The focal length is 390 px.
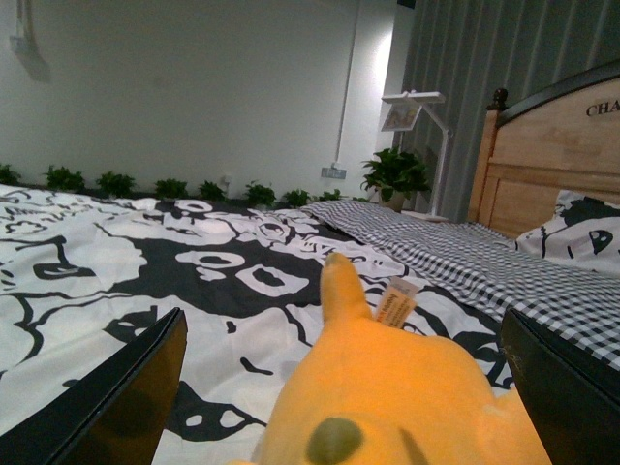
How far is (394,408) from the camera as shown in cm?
16.1

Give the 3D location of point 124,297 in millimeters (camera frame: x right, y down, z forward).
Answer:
(-235, 78, 486)

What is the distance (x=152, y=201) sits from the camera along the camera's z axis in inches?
49.19

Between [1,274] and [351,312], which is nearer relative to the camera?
[351,312]

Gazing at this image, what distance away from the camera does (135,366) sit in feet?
0.258

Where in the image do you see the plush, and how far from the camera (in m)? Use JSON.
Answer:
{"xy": [387, 407], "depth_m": 0.161}

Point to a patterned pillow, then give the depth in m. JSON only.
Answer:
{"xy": [580, 232], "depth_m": 1.122}

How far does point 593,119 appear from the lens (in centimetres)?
133.2

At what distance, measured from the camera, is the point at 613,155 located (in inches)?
49.31

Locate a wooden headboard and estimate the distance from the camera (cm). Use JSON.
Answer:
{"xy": [548, 145], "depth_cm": 149.5}

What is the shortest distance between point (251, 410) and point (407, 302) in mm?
159

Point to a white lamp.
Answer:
(416, 108)

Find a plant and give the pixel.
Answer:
(393, 173)

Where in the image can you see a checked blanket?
[466, 256]

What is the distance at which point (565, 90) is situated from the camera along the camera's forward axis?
1.445 metres

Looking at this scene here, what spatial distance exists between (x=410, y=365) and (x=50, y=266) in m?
0.565

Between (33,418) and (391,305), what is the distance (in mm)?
221

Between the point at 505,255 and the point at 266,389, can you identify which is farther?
the point at 505,255

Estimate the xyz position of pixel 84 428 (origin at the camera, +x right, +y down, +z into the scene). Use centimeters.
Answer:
(-3.7, 3.1, 6.2)

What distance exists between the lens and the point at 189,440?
0.271m

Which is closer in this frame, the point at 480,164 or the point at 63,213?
the point at 63,213

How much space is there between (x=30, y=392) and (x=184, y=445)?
132 millimetres

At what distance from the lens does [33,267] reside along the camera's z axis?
0.545 metres
